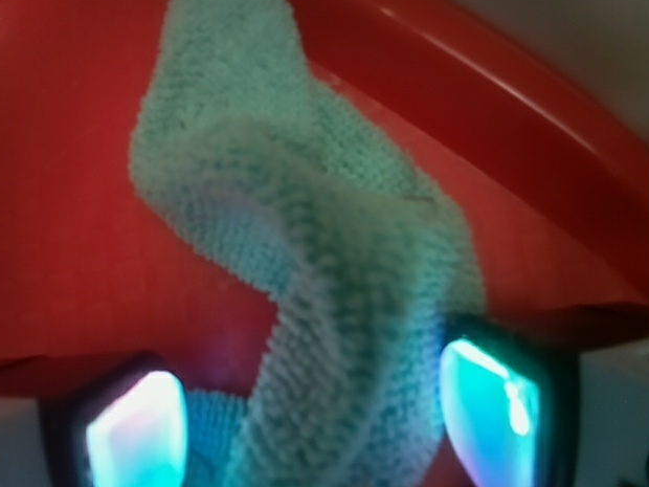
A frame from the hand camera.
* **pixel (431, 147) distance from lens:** 88 millimetres
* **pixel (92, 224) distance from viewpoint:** 86 millimetres
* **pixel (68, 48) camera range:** 89 millimetres
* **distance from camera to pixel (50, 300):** 83 millimetres
